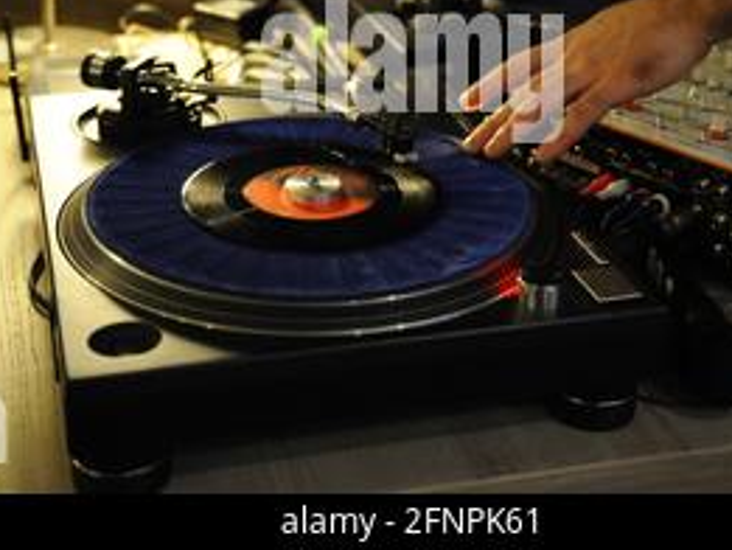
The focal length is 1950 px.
What would the turntable at column 309, row 287 measure tip to tip? (in metres) Answer: About 0.39 m
What's the real length of the turntable platter at column 301, row 231, longest dimension? (in metres) Answer: About 0.31 m
camera to the turntable platter at column 301, row 231 distance pls
(in metres) Answer: About 1.27 m
